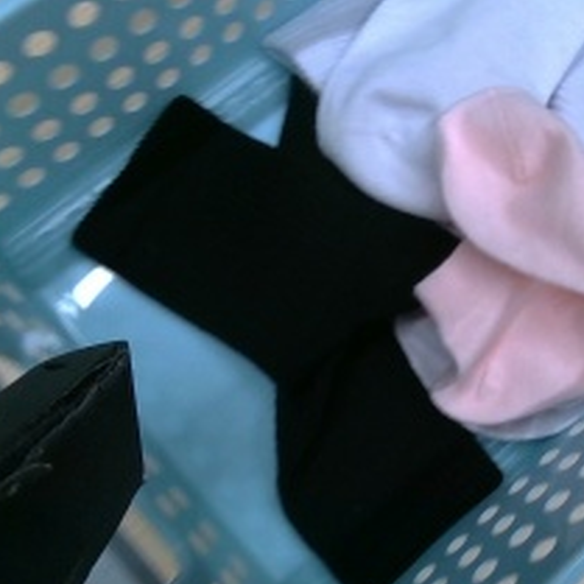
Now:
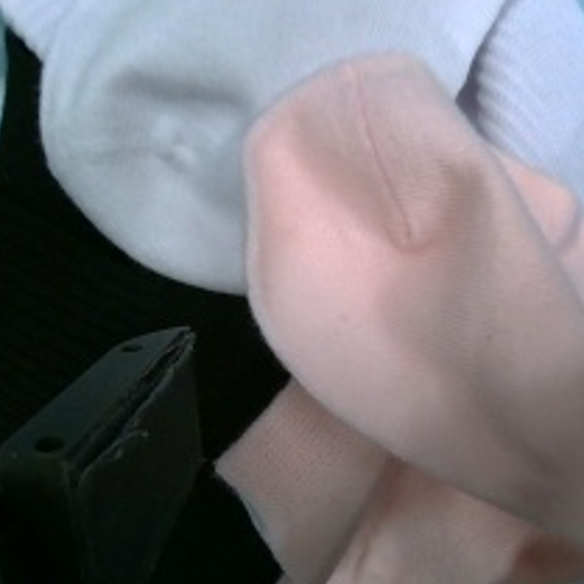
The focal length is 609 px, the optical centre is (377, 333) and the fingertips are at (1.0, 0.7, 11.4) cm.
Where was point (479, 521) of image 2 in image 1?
[558, 347]
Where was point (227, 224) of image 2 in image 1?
[414, 173]
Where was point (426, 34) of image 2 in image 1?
[525, 84]
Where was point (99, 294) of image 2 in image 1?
[337, 210]
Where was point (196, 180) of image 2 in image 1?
[399, 150]
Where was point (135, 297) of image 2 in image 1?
[357, 208]
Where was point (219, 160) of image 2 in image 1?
[414, 140]
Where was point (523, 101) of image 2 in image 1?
[577, 122]
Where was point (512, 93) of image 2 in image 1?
[570, 118]
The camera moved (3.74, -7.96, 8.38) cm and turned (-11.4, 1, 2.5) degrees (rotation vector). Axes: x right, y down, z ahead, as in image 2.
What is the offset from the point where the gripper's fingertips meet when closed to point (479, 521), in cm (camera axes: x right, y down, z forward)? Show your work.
Match in image 1: (558, 347)
Lens distortion: small
With the camera's turn undone = (558, 347) rotated by (11.4, -1, -2.5) degrees = (547, 217)
Shift in y = 217 - 521 = -304 px
Pixels from centre = 217 - 333 = -116 px
Depth = (focal length * move down - pixels from centre * move ahead) / shift = (609 * (-7.96) - (-116) * 8.38) / (-304) = (-4847.64 - (-972.08)) / (-304) = -3875.56 / (-304) = 12.7 cm
Right of the camera = (x - centre x) * depth / focal length = (479 - 377) * 12.7 / 609 = 2.1 cm
Down from the camera = (y - centre y) * depth / focal length = (521 - 333) * 12.7 / 609 = 3.9 cm
From the fingertips = (right, down, depth) - fingertips = (2.1, 3.9, 12.7) - (1.0, 0.7, 11.4) = (1.1, 3.2, 1.3) cm
Is that point where the fingertips would close? no
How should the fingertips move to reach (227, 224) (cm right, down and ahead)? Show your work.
Match in image 1: (414, 173)
Lens distortion: small
With the camera's turn undone = (414, 173) rotated by (11.4, -1, -2.5) degrees = (395, 33)
Shift in y = 33 - 224 = -191 px
Pixels from centre = 33 - 333 = -300 px
Depth = (focal length * move down - pixels from centre * move ahead) / shift = (609 * (-7.96) - (-300) * 8.38) / (-191) = (-4847.64 - (-2514)) / (-191) = -2333.64 / (-191) = 12.2 cm
Right of the camera = (x - centre x) * depth / focal length = (227 - 377) * 12.2 / 609 = -3.0 cm
Down from the camera = (y - centre y) * depth / focal length = (224 - 333) * 12.2 / 609 = -2.2 cm
From the fingertips = (right, down, depth) - fingertips = (-3.0, -2.2, 12.2) - (1.0, 0.7, 11.4) = (-4.0, -2.9, 0.8) cm
Is that point where the fingertips would close? no
